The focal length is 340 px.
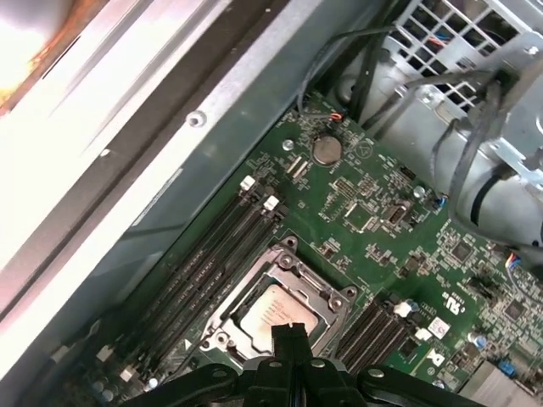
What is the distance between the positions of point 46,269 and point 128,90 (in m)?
0.205

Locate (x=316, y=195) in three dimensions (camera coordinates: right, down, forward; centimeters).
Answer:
(3.3, -0.8, 24.1)

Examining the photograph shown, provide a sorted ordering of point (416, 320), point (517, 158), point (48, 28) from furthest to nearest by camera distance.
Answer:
point (48, 28) > point (416, 320) > point (517, 158)

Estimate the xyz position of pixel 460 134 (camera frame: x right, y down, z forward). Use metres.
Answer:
(0.147, -0.056, 0.258)

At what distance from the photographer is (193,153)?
0.302 ft

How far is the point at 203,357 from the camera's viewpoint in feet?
0.778

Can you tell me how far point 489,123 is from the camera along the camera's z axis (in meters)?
0.172

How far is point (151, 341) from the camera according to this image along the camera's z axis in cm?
23.4

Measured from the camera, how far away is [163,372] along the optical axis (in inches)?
9.29

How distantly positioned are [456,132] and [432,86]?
0.131 ft

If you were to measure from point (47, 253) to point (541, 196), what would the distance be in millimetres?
322

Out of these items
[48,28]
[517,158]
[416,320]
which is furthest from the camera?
[48,28]

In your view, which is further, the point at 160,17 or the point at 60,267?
the point at 160,17

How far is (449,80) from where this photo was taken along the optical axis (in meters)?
0.229

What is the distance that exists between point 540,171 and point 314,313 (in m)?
0.153

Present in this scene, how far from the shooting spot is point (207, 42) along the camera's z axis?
3.53 inches

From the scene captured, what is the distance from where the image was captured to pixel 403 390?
98 mm

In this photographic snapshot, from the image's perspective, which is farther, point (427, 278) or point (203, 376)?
point (427, 278)

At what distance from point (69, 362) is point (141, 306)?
0.053 meters

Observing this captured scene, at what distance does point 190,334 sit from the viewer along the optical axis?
237 mm

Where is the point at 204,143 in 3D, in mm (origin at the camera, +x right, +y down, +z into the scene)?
(-18, -17, 93)

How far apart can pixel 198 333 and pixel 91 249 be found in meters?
0.168

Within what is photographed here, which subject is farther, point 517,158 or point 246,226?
point 246,226
